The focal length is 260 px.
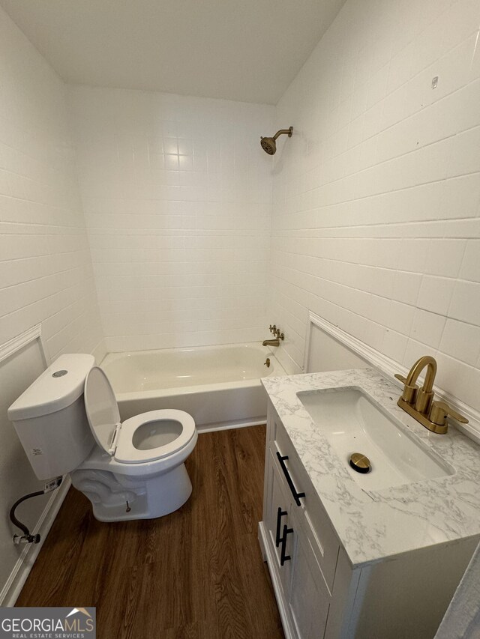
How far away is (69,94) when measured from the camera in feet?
5.96

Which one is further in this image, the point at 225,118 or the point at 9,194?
the point at 225,118

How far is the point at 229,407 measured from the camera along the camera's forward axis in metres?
1.92

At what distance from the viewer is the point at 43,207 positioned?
4.82ft

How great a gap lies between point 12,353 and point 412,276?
64.3 inches

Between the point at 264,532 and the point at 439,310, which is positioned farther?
the point at 264,532

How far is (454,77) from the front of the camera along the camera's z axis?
2.38ft

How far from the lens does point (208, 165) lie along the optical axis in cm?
213

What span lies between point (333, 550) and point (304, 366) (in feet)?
4.20

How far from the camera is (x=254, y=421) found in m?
2.03

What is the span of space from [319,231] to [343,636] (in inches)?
60.8

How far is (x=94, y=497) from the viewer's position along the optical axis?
131 cm

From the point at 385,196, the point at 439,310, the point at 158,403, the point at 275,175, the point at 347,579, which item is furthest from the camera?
the point at 275,175

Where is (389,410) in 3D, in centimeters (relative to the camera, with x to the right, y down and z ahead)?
(49, 29, 84)

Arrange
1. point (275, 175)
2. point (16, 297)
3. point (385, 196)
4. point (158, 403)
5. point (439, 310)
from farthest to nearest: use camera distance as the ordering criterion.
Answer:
1. point (275, 175)
2. point (158, 403)
3. point (16, 297)
4. point (385, 196)
5. point (439, 310)

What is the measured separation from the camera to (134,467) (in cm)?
121

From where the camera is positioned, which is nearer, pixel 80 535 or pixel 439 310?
pixel 439 310

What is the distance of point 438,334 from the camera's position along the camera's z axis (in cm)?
81

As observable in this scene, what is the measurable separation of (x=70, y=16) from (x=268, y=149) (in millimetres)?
1222

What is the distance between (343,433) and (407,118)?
1.11 m

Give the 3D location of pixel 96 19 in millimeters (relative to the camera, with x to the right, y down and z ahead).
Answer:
(-702, -1470, 1260)

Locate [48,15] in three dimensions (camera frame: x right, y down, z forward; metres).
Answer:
(-0.92, -1.46, 1.23)

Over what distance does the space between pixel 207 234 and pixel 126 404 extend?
1515 mm
